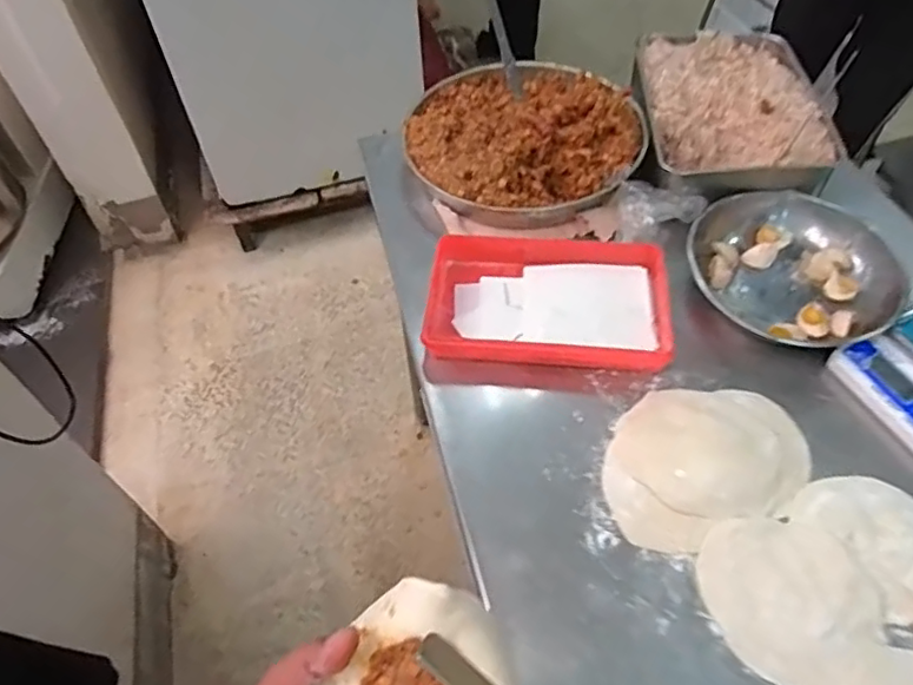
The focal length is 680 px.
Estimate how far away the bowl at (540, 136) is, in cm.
103.6
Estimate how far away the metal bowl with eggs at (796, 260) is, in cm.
85.4
